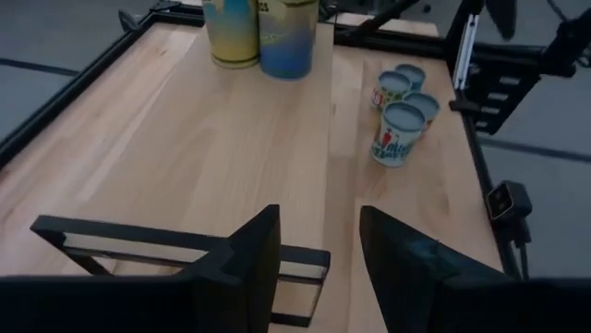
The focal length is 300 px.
Q: How far away from the viewer does the point at (441, 83) sit? In centimetres, please.
A: 64.6
Q: The point at (428, 83) — depth? In centimetres, please.
A: 64.1
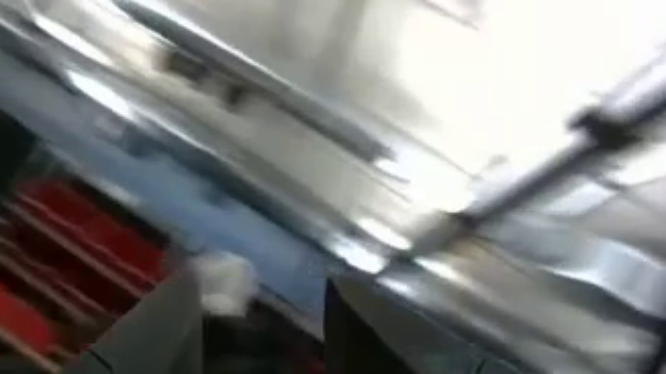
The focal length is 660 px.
Q: How far away from the viewer does the point at (260, 11) sit? In centimetres, please.
A: 340.3
Q: The point at (642, 82) — depth? In centimetres, please.
A: 158.5
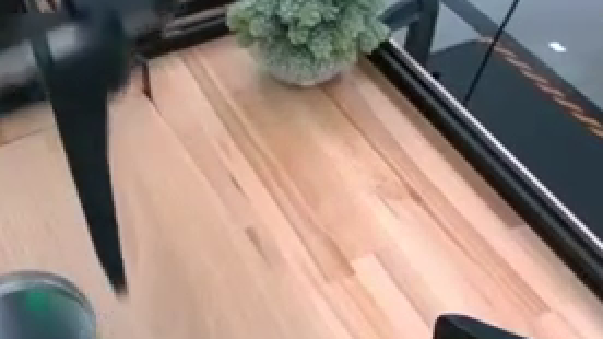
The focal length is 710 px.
Q: How far away from the viewer does the point at (470, 287) sit? In centimetres, please.
A: 60.4
Q: The point at (75, 154) — depth? In centimetres, please.
A: 21.3
